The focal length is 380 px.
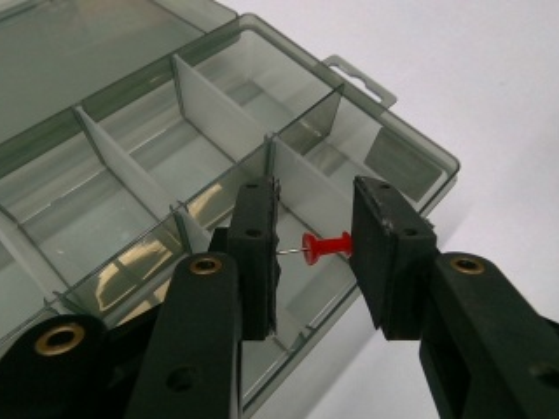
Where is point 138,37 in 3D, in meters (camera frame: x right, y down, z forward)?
(-0.084, -0.102, 0.227)

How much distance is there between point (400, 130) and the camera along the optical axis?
16.8 cm

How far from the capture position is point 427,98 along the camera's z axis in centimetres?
23.3

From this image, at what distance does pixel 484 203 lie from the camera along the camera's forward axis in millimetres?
199

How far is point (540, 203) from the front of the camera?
0.664 ft

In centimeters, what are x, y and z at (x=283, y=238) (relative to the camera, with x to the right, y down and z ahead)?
(0.2, 1.3, 17.8)

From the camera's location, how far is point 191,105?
19.1cm

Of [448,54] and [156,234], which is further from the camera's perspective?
[448,54]

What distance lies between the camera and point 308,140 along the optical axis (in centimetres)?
18.7

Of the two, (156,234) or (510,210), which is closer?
(156,234)

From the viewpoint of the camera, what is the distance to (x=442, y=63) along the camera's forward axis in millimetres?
251

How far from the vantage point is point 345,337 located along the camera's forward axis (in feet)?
0.52

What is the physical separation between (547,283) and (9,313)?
240 millimetres

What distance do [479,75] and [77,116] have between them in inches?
9.46

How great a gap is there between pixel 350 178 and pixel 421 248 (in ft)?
0.46

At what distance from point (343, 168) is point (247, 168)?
0.217 feet

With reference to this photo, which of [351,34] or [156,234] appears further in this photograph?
[351,34]
